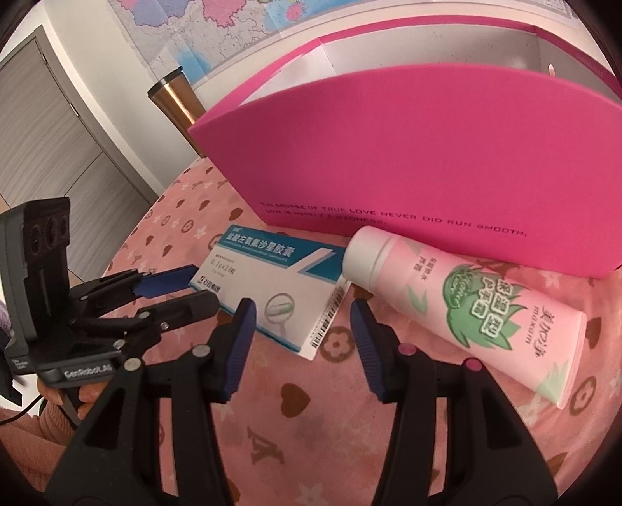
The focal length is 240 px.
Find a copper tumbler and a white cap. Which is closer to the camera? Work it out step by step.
Copper tumbler: at (171, 93), depth ≈ 32.9 cm
White cap: at (368, 243), depth ≈ 11.3 cm
Comparison: 11.3 < 32.9
Closer to the camera: white cap
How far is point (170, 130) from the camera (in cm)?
72.6
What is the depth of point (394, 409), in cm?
8.6
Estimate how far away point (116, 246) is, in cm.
108.9
